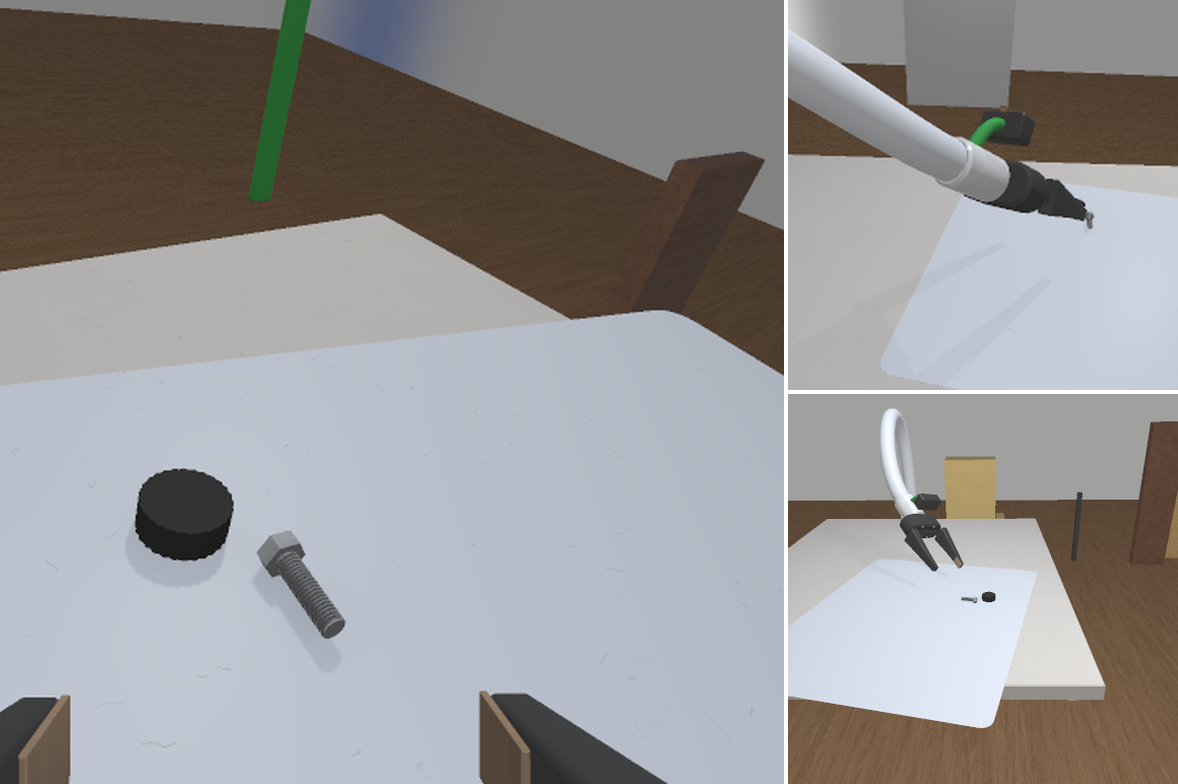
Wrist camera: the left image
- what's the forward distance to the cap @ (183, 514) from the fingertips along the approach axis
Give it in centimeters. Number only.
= 10.0
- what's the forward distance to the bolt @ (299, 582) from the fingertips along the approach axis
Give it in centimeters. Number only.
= 9.1
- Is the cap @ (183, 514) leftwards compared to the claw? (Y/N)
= Y.
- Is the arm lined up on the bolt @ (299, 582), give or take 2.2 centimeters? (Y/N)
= Y.
